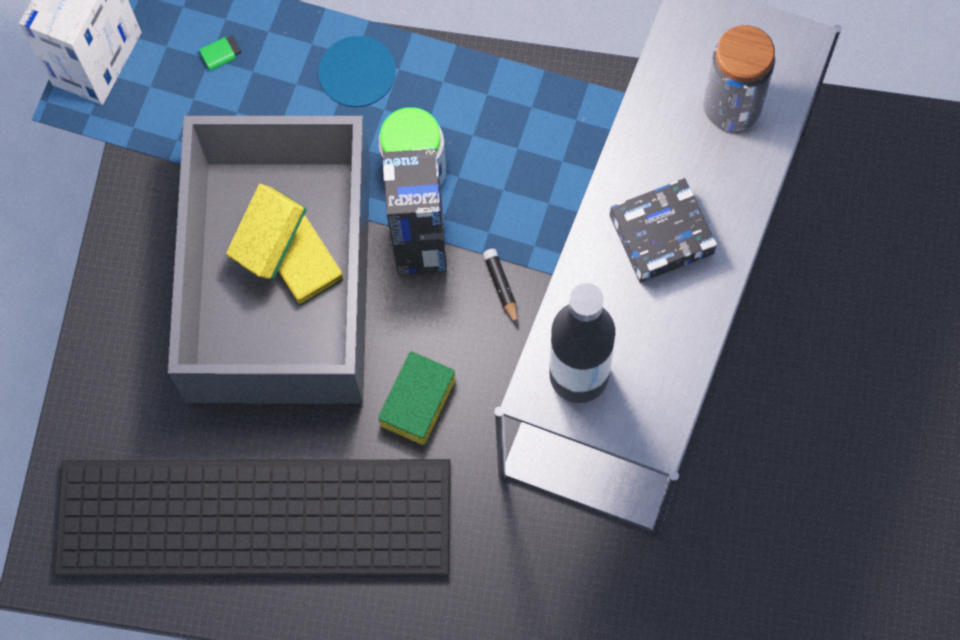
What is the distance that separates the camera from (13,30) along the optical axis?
9.792 feet

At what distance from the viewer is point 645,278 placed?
190.7cm

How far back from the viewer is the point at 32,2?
214.5cm

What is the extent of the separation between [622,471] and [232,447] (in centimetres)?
43.8

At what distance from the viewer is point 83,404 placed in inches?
85.51

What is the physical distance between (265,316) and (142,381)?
0.157m

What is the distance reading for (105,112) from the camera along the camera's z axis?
2.280 metres

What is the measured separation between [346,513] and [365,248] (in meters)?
0.305

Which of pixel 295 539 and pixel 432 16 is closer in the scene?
pixel 295 539

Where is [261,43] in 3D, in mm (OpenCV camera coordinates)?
(-263, -333, 2304)

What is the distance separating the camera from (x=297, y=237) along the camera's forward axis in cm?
219.5

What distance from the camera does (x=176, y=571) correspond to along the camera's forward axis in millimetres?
2096

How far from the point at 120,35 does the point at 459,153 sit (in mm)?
422

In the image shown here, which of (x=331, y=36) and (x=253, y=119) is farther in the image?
(x=331, y=36)

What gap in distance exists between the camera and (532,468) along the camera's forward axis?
6.972 ft

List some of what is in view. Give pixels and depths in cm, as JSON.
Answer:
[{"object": "jar", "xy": [739, 78], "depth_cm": 184.5}]

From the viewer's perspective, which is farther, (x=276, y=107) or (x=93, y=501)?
(x=276, y=107)

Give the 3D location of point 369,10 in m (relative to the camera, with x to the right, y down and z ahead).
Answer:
(-0.172, -0.482, 2.982)
